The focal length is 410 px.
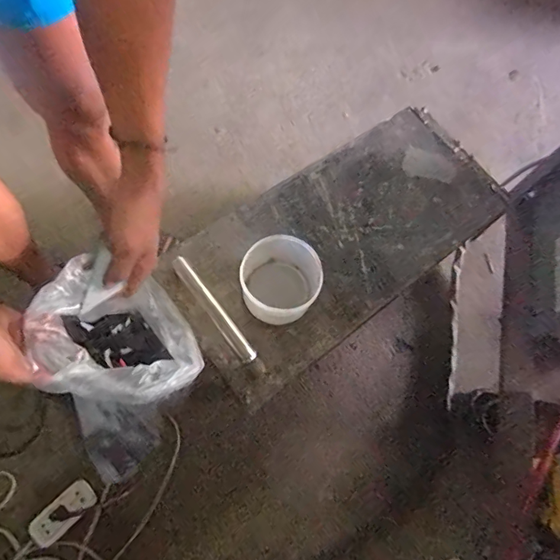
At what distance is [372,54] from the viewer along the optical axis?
1.28 metres

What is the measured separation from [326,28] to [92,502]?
1.43 metres

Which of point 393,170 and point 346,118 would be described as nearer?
point 393,170

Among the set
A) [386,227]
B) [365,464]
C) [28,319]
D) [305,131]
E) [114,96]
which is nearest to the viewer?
[114,96]

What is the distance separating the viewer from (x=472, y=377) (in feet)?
3.05

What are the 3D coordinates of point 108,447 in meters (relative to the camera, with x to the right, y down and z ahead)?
(-0.280, 0.273, 0.676)

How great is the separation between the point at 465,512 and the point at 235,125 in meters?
1.08

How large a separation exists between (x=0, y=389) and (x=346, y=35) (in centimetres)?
134.9

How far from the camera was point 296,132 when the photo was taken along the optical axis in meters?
1.15

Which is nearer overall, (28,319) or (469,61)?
(28,319)

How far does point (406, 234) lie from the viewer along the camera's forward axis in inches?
28.01

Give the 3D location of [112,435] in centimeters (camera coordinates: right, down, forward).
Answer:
(-27.2, 25.3, 67.4)

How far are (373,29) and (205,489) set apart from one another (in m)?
1.39

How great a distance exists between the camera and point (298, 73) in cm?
123.3

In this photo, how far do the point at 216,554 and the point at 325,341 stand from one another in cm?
54.6

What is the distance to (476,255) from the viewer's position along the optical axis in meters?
1.04

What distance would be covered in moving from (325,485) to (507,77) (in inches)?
49.81

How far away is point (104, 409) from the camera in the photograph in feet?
2.11

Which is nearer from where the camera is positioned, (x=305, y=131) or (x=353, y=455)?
(x=353, y=455)

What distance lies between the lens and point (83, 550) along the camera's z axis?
78.6cm

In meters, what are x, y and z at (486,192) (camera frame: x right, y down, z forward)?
(0.371, -0.157, 0.745)

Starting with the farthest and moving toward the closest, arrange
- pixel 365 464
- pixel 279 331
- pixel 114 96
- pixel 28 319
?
pixel 365 464 > pixel 279 331 > pixel 28 319 > pixel 114 96

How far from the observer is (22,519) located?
2.599 ft
